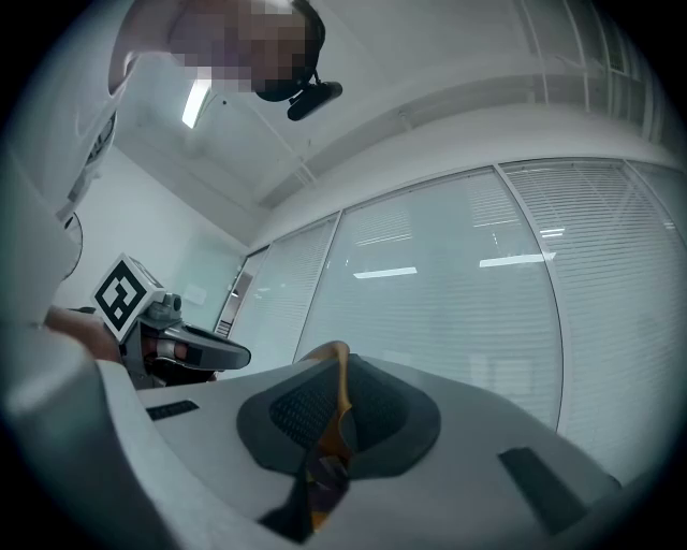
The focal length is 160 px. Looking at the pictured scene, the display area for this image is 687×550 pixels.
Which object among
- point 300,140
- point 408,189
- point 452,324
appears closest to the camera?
point 452,324

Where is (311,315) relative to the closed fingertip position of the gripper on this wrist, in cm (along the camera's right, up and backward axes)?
(-17.1, -17.1, -75.4)

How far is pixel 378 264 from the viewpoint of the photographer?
2.543 feet

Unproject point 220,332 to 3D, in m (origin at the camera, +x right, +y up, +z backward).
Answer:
(-1.725, -0.810, -1.867)

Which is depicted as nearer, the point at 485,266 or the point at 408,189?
the point at 485,266

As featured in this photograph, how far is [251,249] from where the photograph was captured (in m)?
2.176

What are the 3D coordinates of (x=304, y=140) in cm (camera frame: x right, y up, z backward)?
(-49.6, 165.9, -163.8)

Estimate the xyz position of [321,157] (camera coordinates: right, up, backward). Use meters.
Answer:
(-0.299, 1.522, -1.833)

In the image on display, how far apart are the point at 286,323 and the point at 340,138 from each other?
6.710 ft

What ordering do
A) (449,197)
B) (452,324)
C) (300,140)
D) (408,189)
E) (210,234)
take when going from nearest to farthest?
(452,324) < (449,197) < (408,189) < (300,140) < (210,234)

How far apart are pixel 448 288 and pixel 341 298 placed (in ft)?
1.575

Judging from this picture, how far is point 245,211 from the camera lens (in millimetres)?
2375

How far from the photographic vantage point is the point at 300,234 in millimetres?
1493

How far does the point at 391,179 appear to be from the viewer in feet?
3.436

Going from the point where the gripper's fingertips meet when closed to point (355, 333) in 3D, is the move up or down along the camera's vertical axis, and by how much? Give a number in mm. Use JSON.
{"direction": "down", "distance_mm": 195}

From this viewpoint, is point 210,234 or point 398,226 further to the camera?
point 210,234

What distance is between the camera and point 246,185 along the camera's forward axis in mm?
2345

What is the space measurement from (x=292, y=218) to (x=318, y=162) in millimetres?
891

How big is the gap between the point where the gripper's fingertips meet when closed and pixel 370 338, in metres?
0.549

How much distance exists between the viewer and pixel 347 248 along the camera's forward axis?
971mm

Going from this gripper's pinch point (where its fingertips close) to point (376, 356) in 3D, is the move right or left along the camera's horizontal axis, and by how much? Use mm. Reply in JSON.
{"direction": "right", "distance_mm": 125}

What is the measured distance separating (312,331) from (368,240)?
1.909 ft

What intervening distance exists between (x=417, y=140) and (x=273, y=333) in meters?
1.981

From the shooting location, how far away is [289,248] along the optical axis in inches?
57.66

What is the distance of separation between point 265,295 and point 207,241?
5.080ft

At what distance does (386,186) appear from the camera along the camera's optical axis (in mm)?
1033
